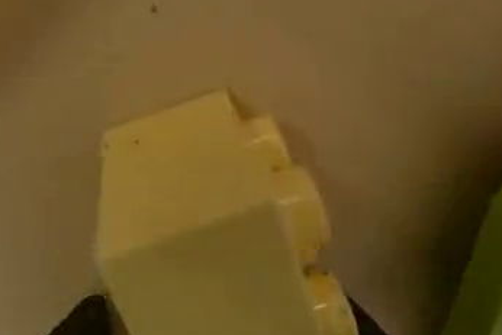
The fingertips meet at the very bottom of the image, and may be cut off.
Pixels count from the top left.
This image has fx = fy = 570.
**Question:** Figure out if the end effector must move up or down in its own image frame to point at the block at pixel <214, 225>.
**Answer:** up

